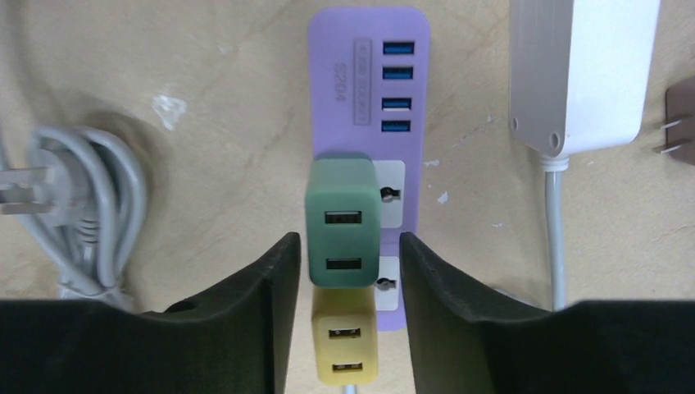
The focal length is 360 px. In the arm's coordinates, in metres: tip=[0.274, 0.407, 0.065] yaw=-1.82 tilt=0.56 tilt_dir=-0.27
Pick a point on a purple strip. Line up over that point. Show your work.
Purple strip: at (369, 49)
Going straight down, the gripper lands at: (350, 239)
Error right in the picture ≈ 0.008 m
Error up in the picture ≈ 0.075 m
Picture right, in the arm's axes = (cos(yaw), sin(yaw)) = (cos(-1.82), sin(-1.82)) = (-0.247, -0.969)
Picture up, in the arm's axes = (-sin(yaw), cos(yaw)) = (0.969, -0.247)
Move = error right × picture right + error up × picture up = 0.008 × (-0.247, -0.969) + 0.075 × (0.969, -0.247) = (0.071, -0.026) m
Target = tip + move = (0.274, 0.407) + (0.071, -0.026) = (0.345, 0.381) m
Distance to move = √(0.071² + (-0.026)²) = 0.076 m
Already lined up (within 0.02 m)? 0.076 ≥ 0.02, so no
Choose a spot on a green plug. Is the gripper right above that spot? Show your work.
Green plug: at (342, 222)
Going straight down, the gripper lands at: (350, 239)
Error right in the picture ≈ -0.003 m
Error up in the picture ≈ 0.018 m
Picture right, in the arm's axes = (cos(yaw), sin(yaw)) = (cos(-1.82), sin(-1.82)) = (-0.247, -0.969)
Picture up, in the arm's axes = (-sin(yaw), cos(yaw)) = (0.969, -0.247)
Move = error right × picture right + error up × picture up = -0.003 × (-0.247, -0.969) + 0.018 × (0.969, -0.247) = (0.018, -0.002) m
Target = tip + move = (0.274, 0.407) + (0.018, -0.002) = (0.292, 0.405) m
Distance to move = √(0.018² + (-0.002)²) = 0.018 m
Lined up (within 0.02 m)? 0.018 < 0.02, so yes
